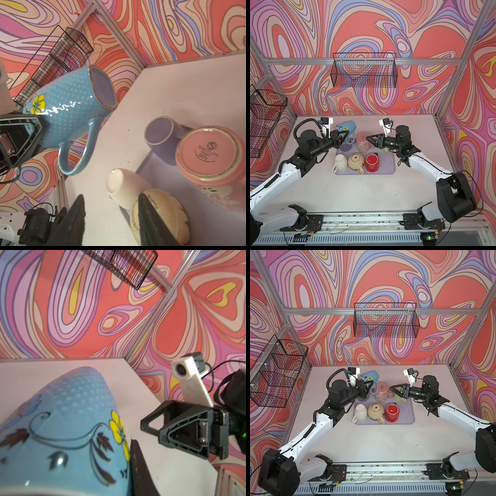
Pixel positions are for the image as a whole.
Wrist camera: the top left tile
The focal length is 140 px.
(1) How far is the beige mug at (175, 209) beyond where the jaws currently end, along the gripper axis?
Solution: roughly 7.6 centimeters
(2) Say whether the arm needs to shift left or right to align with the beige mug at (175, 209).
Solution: right
